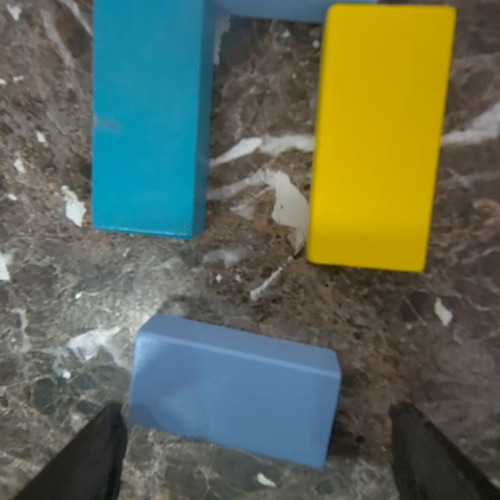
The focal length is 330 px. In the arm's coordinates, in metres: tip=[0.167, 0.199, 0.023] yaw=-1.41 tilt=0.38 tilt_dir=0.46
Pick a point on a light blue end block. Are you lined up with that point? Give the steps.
Light blue end block: pixel (241, 390)
Spot straight below the gripper: (258, 422)
Offset right in the picture ≈ -0.005 m
Offset up in the picture ≈ 0.009 m
Picture right, in the arm's axes = (cos(yaw), sin(yaw)) = (cos(-1.41), sin(-1.41)) = (0.160, -0.987)
Picture up, in the arm's axes = (-sin(yaw), cos(yaw)) = (0.987, 0.160)
Move = offset right × picture right + offset up × picture up = -0.005 × (0.160, -0.987) + 0.009 × (0.987, 0.160) = (0.008, 0.006) m
New position = tip + move = (0.167, 0.199) + (0.008, 0.006) = (0.175, 0.205) m
Length of the move = √(0.008² + 0.006²) = 0.010 m
Lined up (within 0.02 m)? 0.010 < 0.02, so yes
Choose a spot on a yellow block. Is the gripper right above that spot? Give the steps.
Yellow block: pixel (386, 46)
Spot straight below the gripper: (258, 422)
Offset right in the picture ≈ 0.032 m
Offset up in the picture ≈ 0.095 m
Picture right, in the arm's axes = (cos(yaw), sin(yaw)) = (cos(-1.41), sin(-1.41)) = (0.160, -0.987)
Picture up, in the arm's axes = (-sin(yaw), cos(yaw)) = (0.987, 0.160)
Move = offset right × picture right + offset up × picture up = 0.032 × (0.160, -0.987) + 0.095 × (0.987, 0.160) = (0.099, -0.016) m
New position = tip + move = (0.167, 0.199) + (0.099, -0.016) = (0.266, 0.183) m
Length of the move = √(0.099² + (-0.016)²) = 0.100 m
Lined up (within 0.02 m)? 0.100 ≥ 0.02, so no
